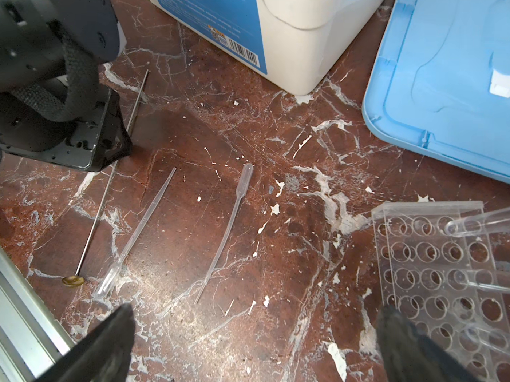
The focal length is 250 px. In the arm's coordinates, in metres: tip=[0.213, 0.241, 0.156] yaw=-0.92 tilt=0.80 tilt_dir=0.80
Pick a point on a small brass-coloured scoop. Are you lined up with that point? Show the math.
Small brass-coloured scoop: pixel (74, 280)
Spot straight below the gripper: (272, 283)
Offset right in the picture ≈ -0.211 m
Offset up in the picture ≈ 0.002 m
Picture right, in the arm's axes = (cos(yaw), sin(yaw)) = (cos(-0.92), sin(-0.92)) = (0.606, -0.796)
Picture up, in the arm's axes = (-sin(yaw), cos(yaw)) = (0.796, 0.606)
Move = offset right * picture right + offset up * picture up = -0.211 * (0.606, -0.796) + 0.002 * (0.796, 0.606) = (-0.126, 0.169) m
Target = tip + move = (0.213, 0.241) + (-0.126, 0.169) = (0.087, 0.410) m
Length of the move = sqrt((-0.126)^2 + 0.169^2) = 0.211 m
Lined up (within 0.02 m)? 0.211 >= 0.02, so no
